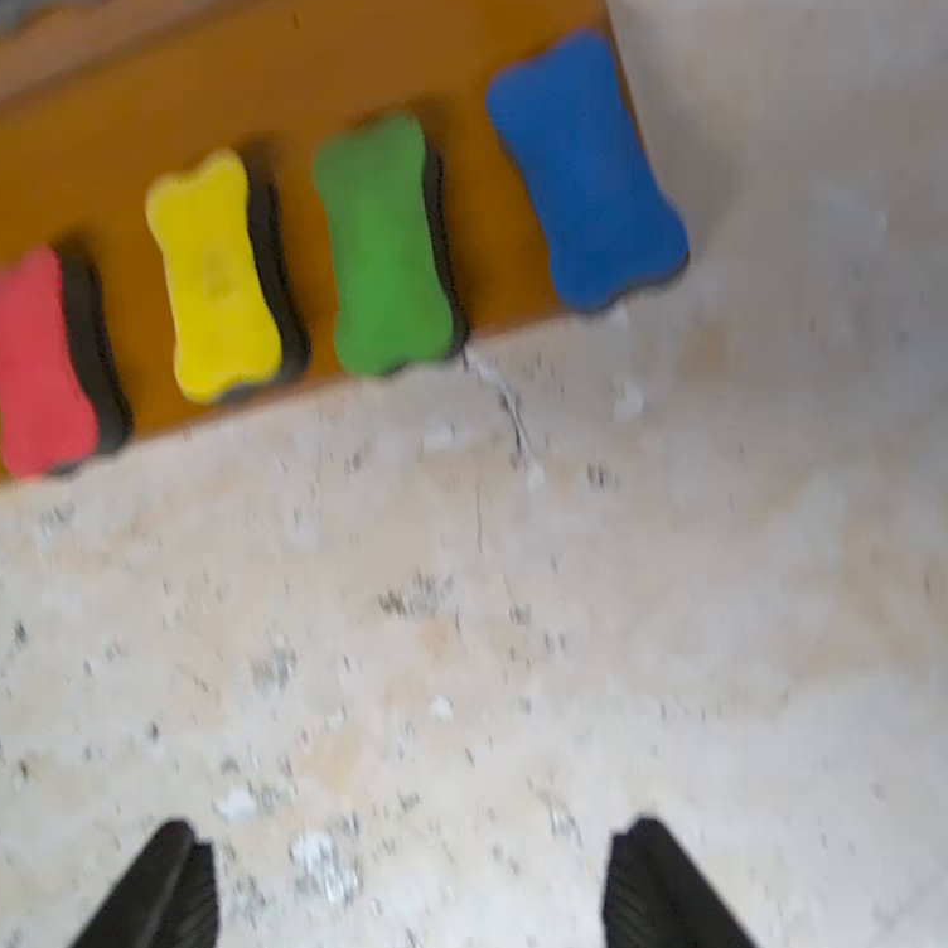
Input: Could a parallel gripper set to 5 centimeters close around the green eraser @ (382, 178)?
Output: yes
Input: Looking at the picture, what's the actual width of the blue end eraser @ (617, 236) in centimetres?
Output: about 3.1 centimeters
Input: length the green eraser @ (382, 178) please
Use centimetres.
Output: about 6.8 centimeters
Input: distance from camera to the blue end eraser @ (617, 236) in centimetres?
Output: about 22.4 centimeters
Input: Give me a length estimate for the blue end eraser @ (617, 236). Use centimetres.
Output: about 6.7 centimeters
